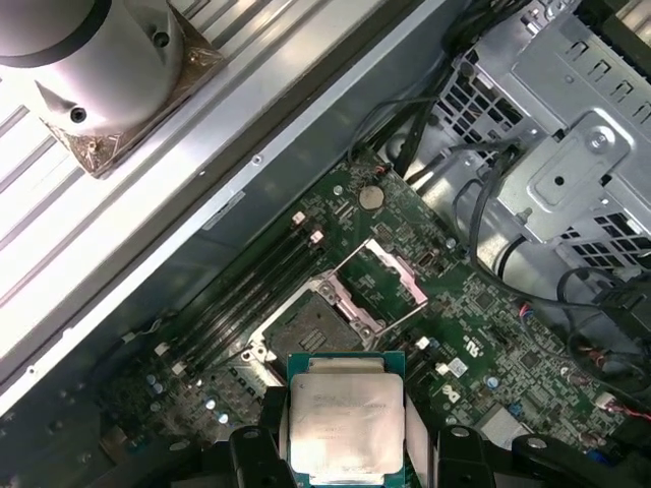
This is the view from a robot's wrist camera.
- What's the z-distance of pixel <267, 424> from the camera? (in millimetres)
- approximately 124 millimetres
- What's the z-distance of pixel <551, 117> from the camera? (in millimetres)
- approximately 252 millimetres
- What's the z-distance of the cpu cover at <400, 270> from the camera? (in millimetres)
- approximately 321 millimetres
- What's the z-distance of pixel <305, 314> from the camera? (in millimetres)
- approximately 322 millimetres
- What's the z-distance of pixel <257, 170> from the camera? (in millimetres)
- approximately 183 millimetres
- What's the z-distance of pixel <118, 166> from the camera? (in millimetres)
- approximately 362 millimetres
